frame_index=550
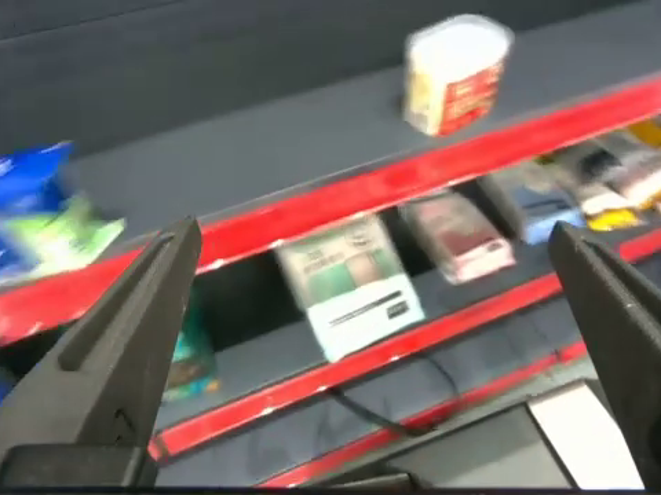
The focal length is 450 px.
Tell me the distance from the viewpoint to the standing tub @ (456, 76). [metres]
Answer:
0.383
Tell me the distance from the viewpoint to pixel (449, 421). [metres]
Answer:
1.092
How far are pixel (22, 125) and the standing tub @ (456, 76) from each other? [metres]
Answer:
0.456
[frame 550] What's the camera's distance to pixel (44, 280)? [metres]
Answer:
0.371
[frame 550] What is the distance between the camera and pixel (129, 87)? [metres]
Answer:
0.527
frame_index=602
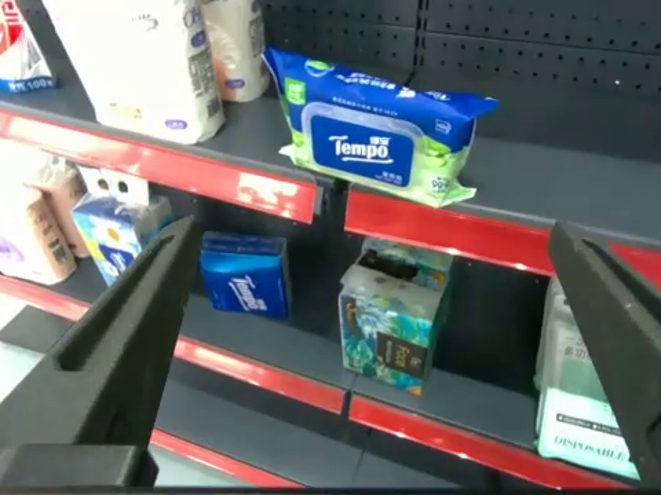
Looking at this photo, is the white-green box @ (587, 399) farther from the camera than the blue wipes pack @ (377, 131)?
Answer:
yes
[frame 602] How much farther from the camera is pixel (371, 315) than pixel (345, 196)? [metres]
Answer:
0.152
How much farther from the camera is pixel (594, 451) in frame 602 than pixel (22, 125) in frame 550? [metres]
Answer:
0.090
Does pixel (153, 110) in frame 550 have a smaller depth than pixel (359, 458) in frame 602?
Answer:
yes
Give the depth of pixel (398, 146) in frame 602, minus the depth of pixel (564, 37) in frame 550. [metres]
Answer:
-0.146
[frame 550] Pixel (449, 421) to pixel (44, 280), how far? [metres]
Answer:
0.979
